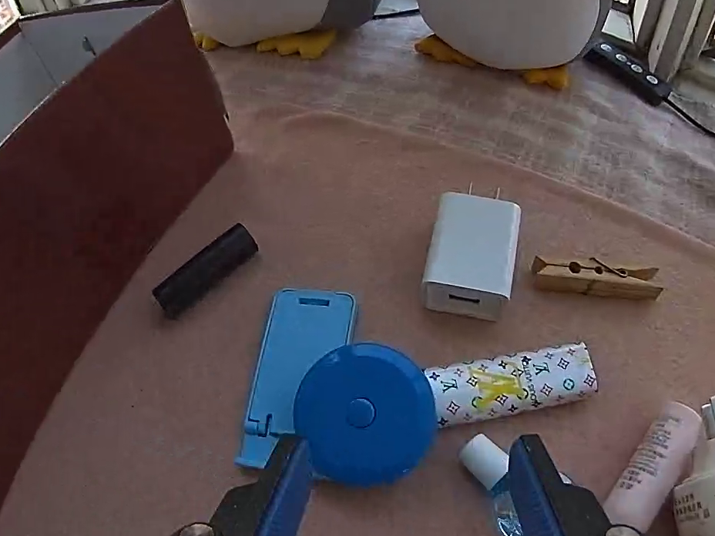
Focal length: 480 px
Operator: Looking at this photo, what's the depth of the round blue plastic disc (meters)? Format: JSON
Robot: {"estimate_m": 0.158}
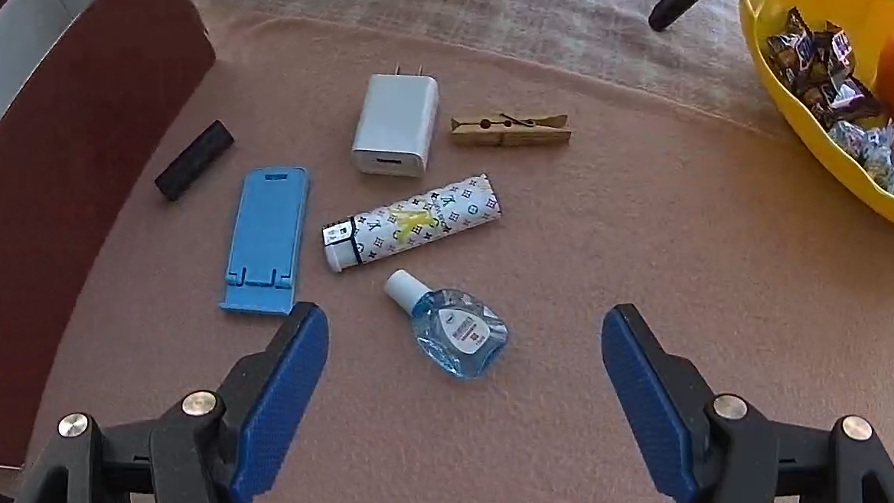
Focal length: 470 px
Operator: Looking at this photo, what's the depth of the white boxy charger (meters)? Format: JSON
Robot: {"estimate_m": 0.223}
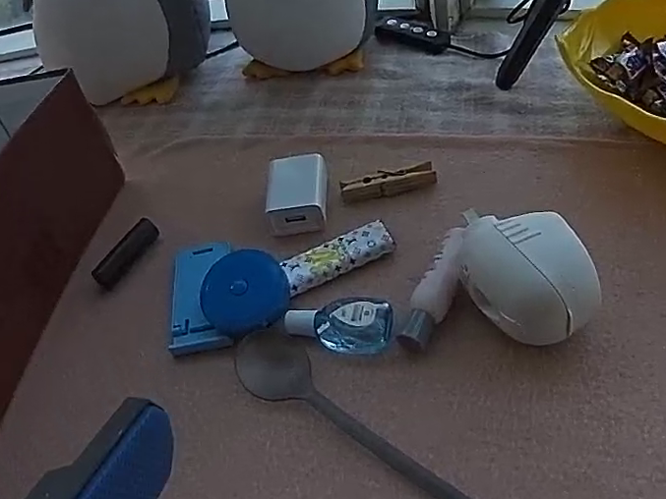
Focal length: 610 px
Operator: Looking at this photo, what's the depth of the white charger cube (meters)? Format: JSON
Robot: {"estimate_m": 0.368}
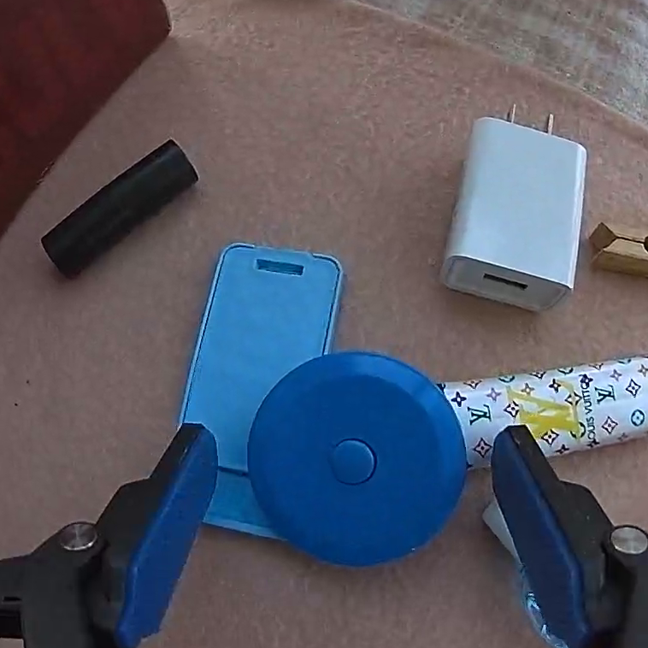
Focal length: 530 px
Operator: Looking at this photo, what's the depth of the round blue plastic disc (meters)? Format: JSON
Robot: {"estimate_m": 0.113}
